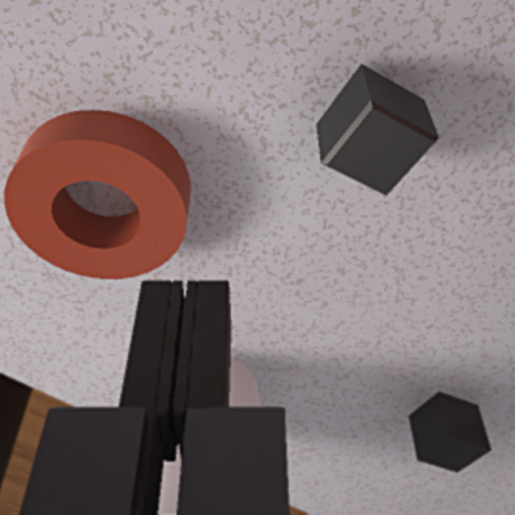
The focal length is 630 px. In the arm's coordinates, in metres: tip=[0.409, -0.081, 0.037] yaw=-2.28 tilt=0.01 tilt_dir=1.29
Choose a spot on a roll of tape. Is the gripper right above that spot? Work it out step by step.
Roll of tape: at (113, 161)
Going straight down, the gripper lands at: (211, 104)
Gap right in the picture ≈ -0.032 m
Gap up in the picture ≈ -0.010 m
Picture right, in the arm's axes = (cos(yaw), sin(yaw)) = (cos(-2.28), sin(-2.28)) = (-0.651, -0.759)
Picture up, in the arm's axes = (-sin(yaw), cos(yaw)) = (0.759, -0.651)
Move = gap right * picture right + gap up * picture up = -0.032 * (-0.651, -0.759) + (-0.010) * (0.759, -0.651) = (0.013, 0.031) m
New position = tip + move = (0.409, -0.081) + (0.013, 0.031) = (0.422, -0.050) m
Length of the move = sqrt(0.013^2 + 0.031^2) = 0.034 m
Lined up (within 0.02 m)? 0.034 >= 0.02, so no
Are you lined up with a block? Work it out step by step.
Block: at (375, 131)
Going straight down, the gripper lands at: (211, 104)
Gap right in the picture ≈ 0.052 m
Gap up in the picture ≈ 0.005 m, after correcting for the viewing angle (in raw pixels, the point is below the landing spot)
Picture right, in the arm's axes = (cos(yaw), sin(yaw)) = (cos(-2.28), sin(-2.28)) = (-0.651, -0.759)
Picture up, in the arm's axes = (-sin(yaw), cos(yaw)) = (0.759, -0.651)
Move = gap right * picture right + gap up * picture up = 0.052 * (-0.651, -0.759) + 0.005 * (0.759, -0.651) = (-0.030, -0.043) m
New position = tip + move = (0.409, -0.081) + (-0.030, -0.043) = (0.379, -0.124) m
Length of the move = sqrt((-0.030)^2 + (-0.043)^2) = 0.052 m
Lined up (within 0.02 m)? 0.052 >= 0.02, so no
